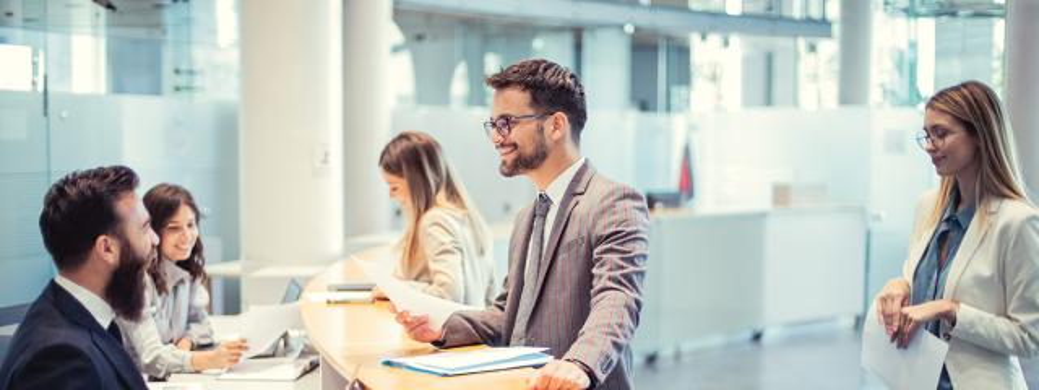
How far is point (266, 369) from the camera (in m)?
2.51
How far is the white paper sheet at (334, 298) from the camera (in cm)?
269.3
